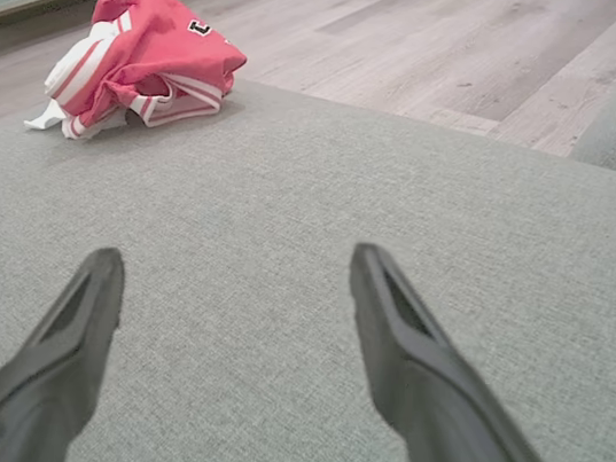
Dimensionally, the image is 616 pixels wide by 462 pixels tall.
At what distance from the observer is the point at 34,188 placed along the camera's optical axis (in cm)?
36.5

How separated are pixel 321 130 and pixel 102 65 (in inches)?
6.63

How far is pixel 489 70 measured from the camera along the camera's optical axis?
58.46 inches

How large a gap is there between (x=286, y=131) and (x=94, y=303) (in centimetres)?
34.2

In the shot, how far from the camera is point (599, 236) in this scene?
0.990 ft

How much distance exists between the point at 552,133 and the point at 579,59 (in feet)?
1.427

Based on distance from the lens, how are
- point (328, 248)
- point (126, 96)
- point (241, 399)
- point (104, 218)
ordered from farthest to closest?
point (126, 96) → point (104, 218) → point (328, 248) → point (241, 399)

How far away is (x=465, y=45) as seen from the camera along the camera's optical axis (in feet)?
5.404

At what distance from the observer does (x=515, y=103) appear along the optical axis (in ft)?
4.341

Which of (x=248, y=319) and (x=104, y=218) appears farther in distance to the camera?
(x=104, y=218)

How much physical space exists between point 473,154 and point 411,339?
329mm

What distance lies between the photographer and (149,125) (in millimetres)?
429

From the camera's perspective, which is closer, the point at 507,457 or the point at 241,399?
the point at 507,457

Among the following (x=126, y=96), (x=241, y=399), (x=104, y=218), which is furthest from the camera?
(x=126, y=96)

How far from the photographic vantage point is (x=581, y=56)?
5.013 ft

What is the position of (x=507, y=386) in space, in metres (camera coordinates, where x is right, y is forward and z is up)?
(0.073, 0.222, -0.058)

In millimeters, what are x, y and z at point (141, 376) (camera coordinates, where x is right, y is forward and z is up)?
(-70, 232, -62)

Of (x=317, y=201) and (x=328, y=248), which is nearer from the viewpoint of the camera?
(x=328, y=248)

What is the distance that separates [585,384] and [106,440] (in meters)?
0.181

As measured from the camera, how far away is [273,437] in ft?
0.684

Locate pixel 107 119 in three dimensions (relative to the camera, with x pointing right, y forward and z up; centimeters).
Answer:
(-15.7, 42.4, 8.7)

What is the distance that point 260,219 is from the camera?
0.319m

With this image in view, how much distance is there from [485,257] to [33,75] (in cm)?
169.4
